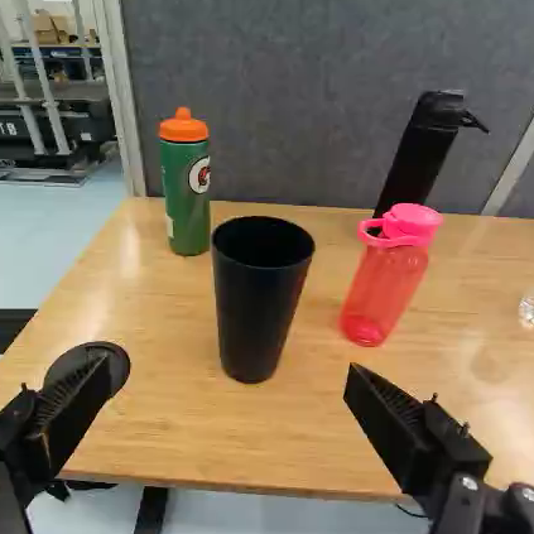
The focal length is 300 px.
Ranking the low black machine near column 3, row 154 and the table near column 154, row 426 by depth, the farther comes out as the low black machine.
